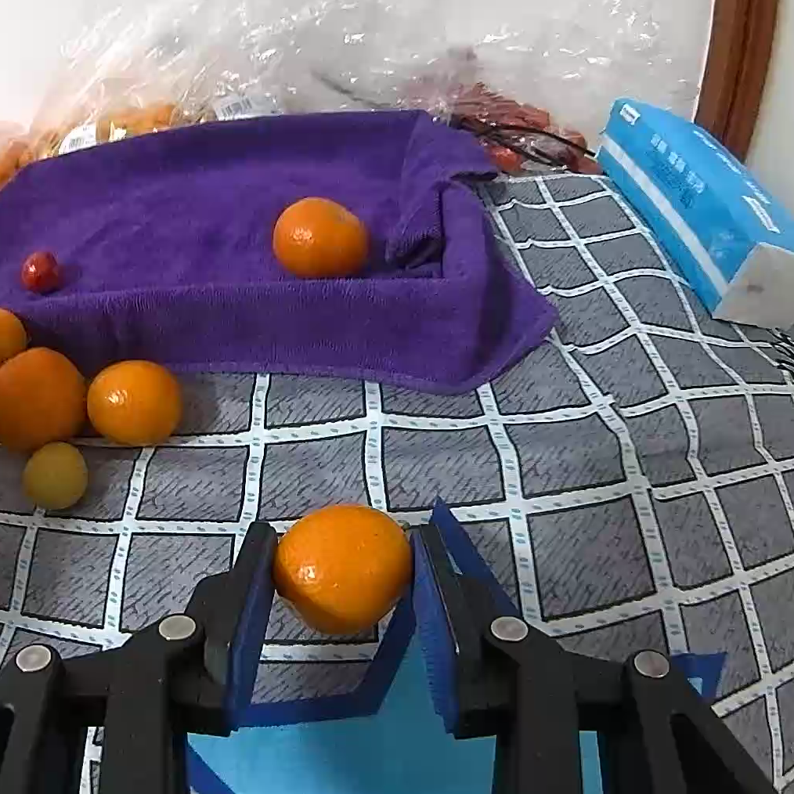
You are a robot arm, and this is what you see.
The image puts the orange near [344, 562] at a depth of 10 centimeters.
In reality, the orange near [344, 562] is 3 centimeters wide.
